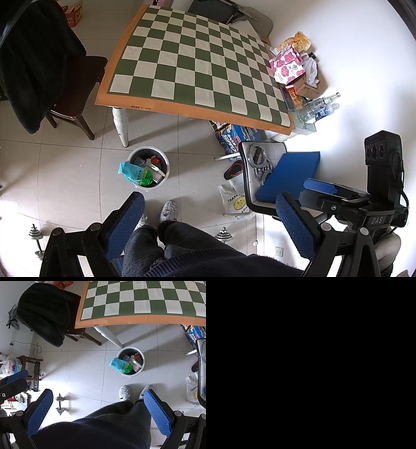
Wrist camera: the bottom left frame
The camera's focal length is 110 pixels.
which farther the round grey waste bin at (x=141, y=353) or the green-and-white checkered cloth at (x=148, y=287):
the round grey waste bin
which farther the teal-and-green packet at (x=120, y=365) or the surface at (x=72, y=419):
the surface at (x=72, y=419)
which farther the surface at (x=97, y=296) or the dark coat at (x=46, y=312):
the dark coat at (x=46, y=312)
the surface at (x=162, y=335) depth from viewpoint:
99 cm
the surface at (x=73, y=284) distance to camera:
173 cm
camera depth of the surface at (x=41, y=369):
174 cm
